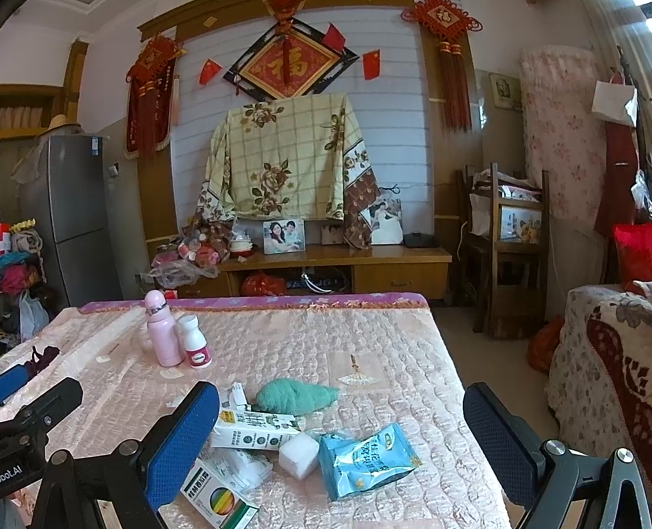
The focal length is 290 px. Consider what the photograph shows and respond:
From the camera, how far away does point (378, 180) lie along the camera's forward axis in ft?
5.661

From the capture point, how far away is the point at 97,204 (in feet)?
5.126

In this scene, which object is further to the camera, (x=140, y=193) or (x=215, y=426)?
(x=140, y=193)

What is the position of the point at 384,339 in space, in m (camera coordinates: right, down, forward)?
(0.128, 0.161, 0.607)

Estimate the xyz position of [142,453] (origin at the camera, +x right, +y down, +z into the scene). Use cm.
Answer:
(-5.3, 5.0, 5.6)

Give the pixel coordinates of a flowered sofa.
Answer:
(617, 369)

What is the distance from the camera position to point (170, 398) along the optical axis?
43.9 centimetres

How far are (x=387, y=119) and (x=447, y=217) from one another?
2.369 ft

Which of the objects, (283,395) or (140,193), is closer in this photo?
(283,395)

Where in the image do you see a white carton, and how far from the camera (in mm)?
(254,430), 298 mm

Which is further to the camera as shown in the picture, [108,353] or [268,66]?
[268,66]

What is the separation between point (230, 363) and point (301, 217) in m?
1.270

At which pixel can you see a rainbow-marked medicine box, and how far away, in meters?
[219,496], 0.221 meters

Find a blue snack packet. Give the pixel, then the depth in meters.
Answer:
(365, 458), 0.274 meters

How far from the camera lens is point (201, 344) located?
0.534 m

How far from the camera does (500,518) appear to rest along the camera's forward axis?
0.180m

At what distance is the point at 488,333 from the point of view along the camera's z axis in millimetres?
1316

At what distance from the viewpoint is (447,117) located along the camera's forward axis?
5.105 ft

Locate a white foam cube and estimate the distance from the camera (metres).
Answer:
(299,456), 0.268 metres

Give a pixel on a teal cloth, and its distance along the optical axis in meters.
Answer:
[294,395], 0.395 meters

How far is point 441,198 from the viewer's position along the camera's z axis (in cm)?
170.3

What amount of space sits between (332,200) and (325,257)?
0.316 m

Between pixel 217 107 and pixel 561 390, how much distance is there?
235.9 cm
